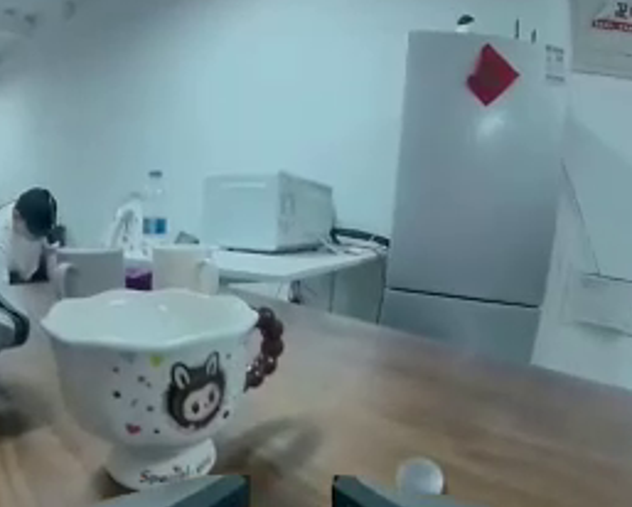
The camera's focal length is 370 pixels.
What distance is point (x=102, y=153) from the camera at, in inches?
Around 102.2in.

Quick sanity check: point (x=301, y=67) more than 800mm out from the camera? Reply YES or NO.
YES

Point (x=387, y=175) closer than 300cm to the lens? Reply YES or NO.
YES

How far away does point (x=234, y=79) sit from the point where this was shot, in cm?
Estimated at 207.5cm.

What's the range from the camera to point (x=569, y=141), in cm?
It's about 131.2cm away.

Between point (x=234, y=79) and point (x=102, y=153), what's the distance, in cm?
Just about 128.6cm.

